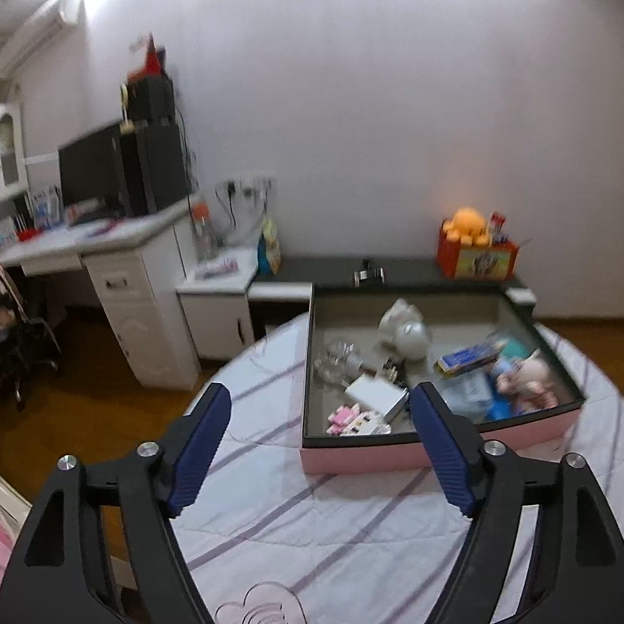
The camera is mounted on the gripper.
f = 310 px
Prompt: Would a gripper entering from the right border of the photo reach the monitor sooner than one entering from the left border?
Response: no

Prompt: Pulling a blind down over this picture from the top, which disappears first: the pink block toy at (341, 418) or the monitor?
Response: the monitor

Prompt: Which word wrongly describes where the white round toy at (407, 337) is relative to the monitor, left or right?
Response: left

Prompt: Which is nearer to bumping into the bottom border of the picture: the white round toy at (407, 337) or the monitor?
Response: the white round toy

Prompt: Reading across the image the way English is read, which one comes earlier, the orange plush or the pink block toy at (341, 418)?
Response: the pink block toy

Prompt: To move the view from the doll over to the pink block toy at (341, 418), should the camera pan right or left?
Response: left

